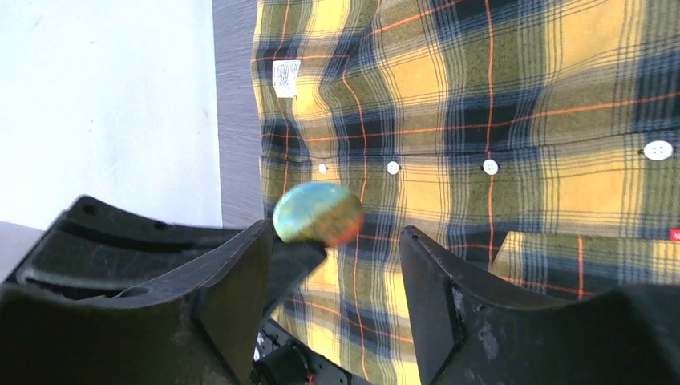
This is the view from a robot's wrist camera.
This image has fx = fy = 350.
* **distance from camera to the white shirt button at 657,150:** 21.0 cm.
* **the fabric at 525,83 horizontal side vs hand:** Right.
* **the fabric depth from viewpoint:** 26.1 cm.
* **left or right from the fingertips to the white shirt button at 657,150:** Right.
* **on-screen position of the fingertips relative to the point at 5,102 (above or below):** Below.
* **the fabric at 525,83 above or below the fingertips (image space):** Above.
